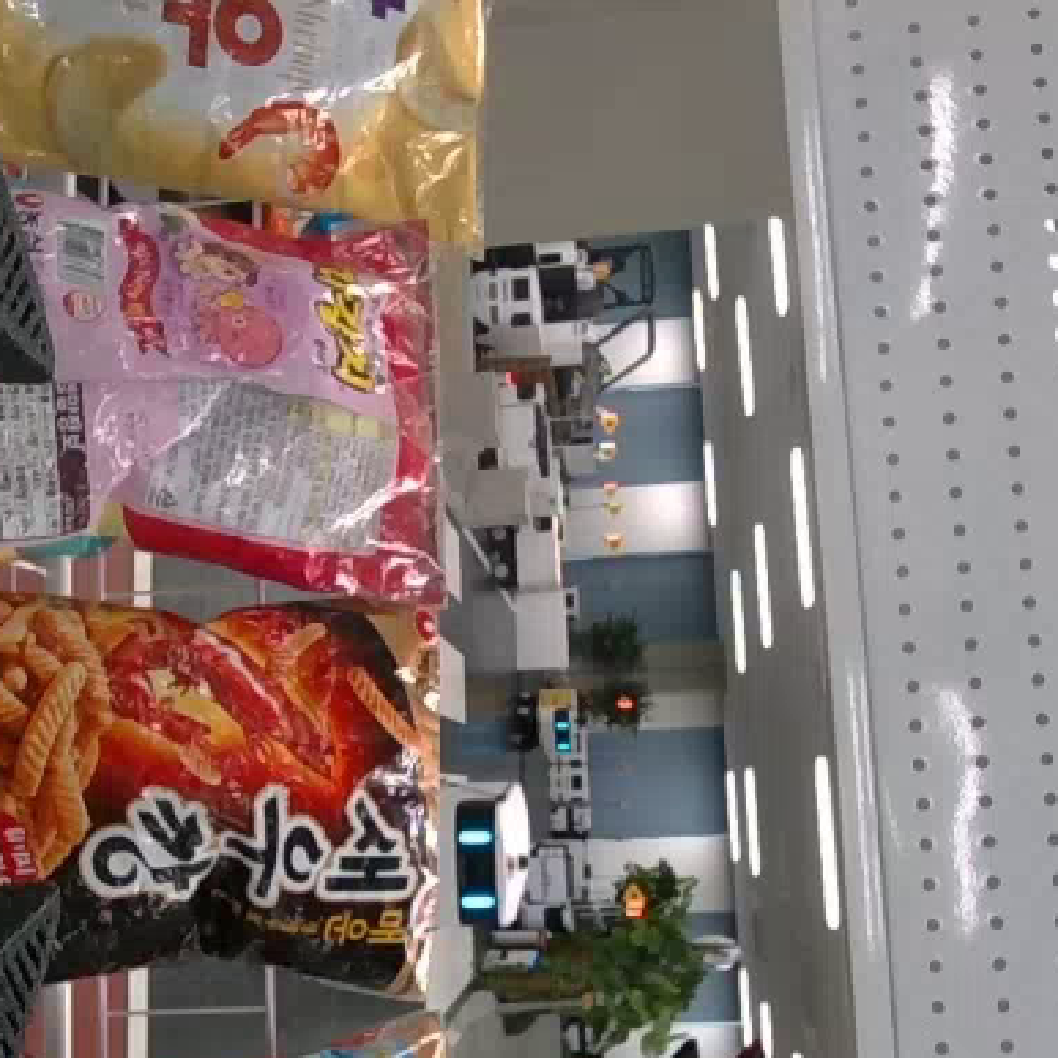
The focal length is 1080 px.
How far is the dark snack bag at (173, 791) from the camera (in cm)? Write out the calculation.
Physical size: about 12.8 cm
Edge pixels: (164, 959), (184, 618)
Size in the image = sqrt((184 - 164)^2 + (959 - 618)^2) = 342 px
Depth = focal length * physical size / size in the image = 1080 * 12.8 / 342 = 40.4 cm
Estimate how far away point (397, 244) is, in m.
0.479
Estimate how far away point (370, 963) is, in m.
0.434
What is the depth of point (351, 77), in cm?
46.4
